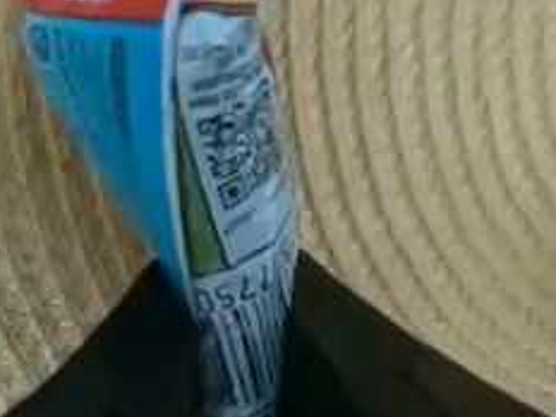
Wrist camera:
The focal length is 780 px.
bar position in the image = (173, 99)
